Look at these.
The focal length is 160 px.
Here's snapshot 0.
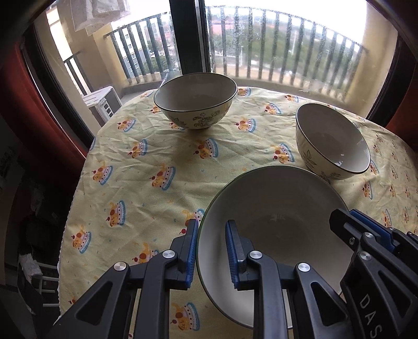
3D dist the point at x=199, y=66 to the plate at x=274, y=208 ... 47.3 centimeters.
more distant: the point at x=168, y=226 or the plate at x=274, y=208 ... The point at x=168, y=226.
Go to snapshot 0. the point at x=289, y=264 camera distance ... 12.2 centimeters.
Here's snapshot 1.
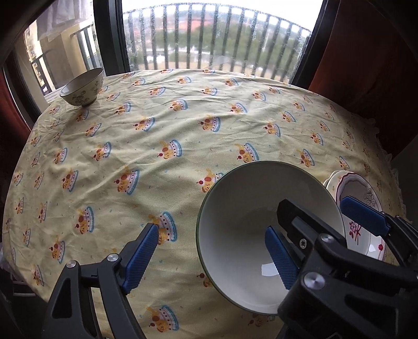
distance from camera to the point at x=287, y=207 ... 9.3 centimeters.
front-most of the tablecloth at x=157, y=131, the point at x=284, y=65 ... The tablecloth at x=157, y=131.
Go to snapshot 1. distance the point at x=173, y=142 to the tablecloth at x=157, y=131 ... 4.1 centimeters.
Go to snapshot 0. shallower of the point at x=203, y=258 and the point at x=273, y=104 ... The point at x=203, y=258.
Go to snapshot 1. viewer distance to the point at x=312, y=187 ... 13.0 centimeters.
